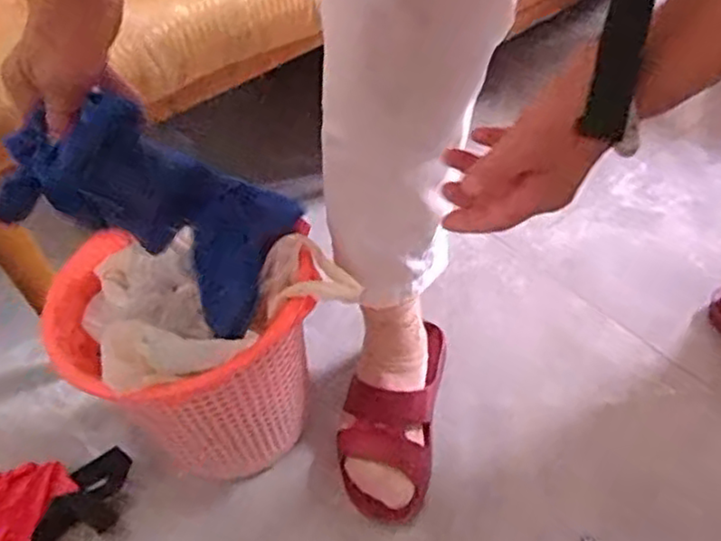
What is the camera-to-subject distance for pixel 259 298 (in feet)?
2.145

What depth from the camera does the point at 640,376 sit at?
838mm

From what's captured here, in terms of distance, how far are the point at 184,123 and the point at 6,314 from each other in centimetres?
43.3

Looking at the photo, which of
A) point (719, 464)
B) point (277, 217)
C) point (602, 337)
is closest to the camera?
point (277, 217)

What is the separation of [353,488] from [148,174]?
40.1 cm

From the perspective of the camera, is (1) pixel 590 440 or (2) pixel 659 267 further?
(2) pixel 659 267

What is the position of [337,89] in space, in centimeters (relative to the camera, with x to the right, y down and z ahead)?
(-1.8, -14.8, 55.0)

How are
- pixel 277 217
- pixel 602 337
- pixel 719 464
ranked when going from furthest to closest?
pixel 602 337, pixel 719 464, pixel 277 217

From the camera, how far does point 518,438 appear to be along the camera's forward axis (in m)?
0.792

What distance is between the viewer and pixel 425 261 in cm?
71.2

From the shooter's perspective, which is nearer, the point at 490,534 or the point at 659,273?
the point at 490,534

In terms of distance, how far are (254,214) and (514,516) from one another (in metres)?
0.411

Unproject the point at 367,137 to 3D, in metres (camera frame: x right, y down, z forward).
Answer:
(0.006, -0.110, 0.561)

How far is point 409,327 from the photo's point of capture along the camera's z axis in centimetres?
76.2

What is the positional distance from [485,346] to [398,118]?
42.5cm

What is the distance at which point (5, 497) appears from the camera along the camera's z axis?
29.20 inches

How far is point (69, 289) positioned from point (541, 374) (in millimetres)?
554

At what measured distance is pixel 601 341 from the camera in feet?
2.895

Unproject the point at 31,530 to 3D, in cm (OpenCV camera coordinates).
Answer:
(-34.8, 27.4, 73.5)

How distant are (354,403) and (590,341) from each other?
1.068 ft

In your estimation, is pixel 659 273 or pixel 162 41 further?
pixel 659 273

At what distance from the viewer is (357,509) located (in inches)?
28.89

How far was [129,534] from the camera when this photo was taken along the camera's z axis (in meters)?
0.742
